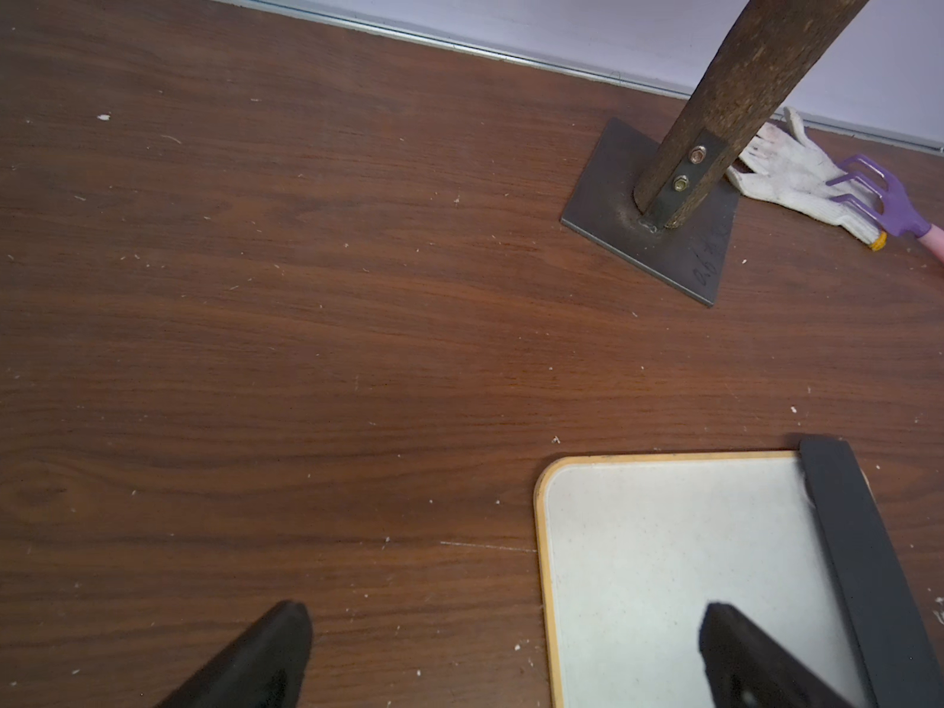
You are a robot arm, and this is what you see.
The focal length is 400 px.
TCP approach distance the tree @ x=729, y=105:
23 centimetres
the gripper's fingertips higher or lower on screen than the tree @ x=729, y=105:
Lower
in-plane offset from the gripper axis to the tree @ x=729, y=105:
Right by 14 centimetres, up by 12 centimetres
